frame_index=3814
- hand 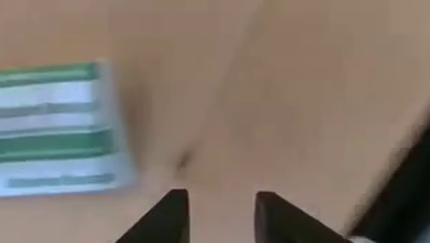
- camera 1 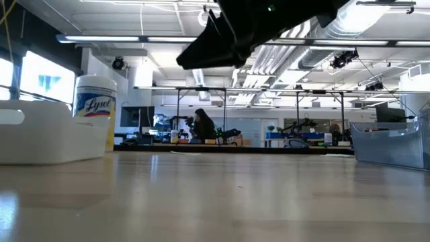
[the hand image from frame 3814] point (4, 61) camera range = 0.11 m.
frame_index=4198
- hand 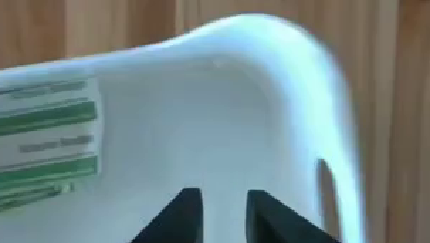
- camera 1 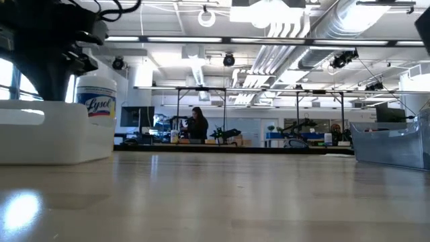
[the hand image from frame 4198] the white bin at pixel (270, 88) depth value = 0.19 m.
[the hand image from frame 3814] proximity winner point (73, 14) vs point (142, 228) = Point (142, 228).
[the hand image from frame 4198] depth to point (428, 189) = 0.19 m.
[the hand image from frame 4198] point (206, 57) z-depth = 0.18 m.
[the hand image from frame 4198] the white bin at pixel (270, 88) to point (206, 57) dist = 0.03 m.
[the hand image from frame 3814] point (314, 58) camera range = 0.12 m.
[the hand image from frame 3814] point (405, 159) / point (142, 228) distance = 0.08 m.
